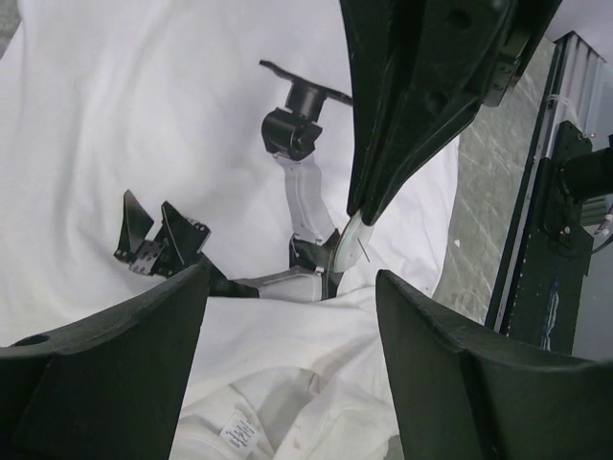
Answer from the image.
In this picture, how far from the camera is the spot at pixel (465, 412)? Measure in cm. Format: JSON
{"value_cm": 6.5}
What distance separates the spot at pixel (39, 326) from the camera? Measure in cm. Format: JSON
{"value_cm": 26.8}
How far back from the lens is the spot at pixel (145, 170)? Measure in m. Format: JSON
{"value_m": 0.319}
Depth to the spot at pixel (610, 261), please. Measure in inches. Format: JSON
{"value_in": 22.3}
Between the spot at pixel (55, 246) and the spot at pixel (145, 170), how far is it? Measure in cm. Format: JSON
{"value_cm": 9.1}
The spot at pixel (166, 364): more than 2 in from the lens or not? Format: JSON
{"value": true}
